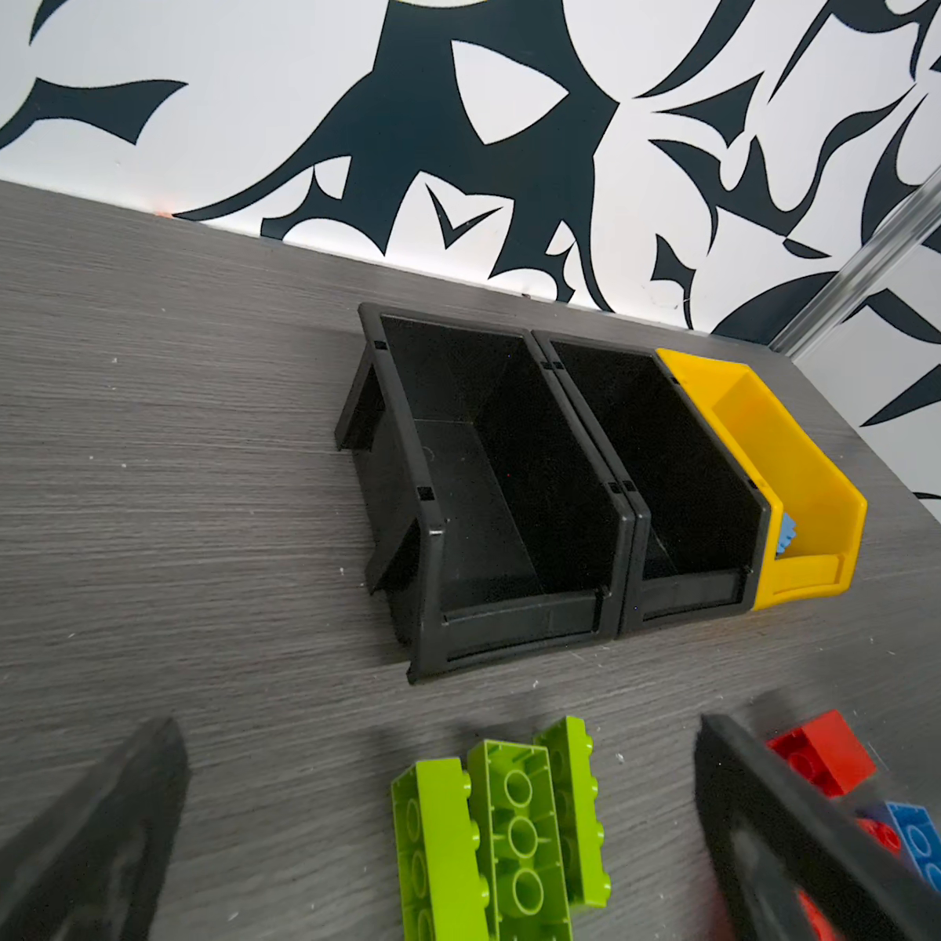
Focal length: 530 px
Left or right: where is the yellow bin at <804, 488> relative to the jaws?
Answer:
Right
From the wrist cam's point of view, where is the lime green lego at <521, 870> relative to the gripper's aim, horizontally and vertically? I need it in cm. A rough figure will do.
Answer:
Right: 4 cm, down: 14 cm
Along the line the hand is pointing, how far ahead of the fingertips does the yellow bin at <804, 488> lie? I need it in cm. A rough figure will do.
Answer:
About 29 cm
How far ahead of the fingertips is the lime green plastic brick at <564, 739>, measured along the gripper's pointing direction? I need it in cm. A rough figure will do.
Answer:
About 9 cm
I need to center on the lime green plastic brick at <564, 739>. Shift left or right?
Answer:
Right
Is my end effector aligned on the outer black bin at <501, 514> inside 5 cm?
Answer:
No
Quick check: fingertips to the outer black bin at <501, 514>, along the approach axis, how far? I need it in cm. A rough figure will do.
Answer:
About 23 cm
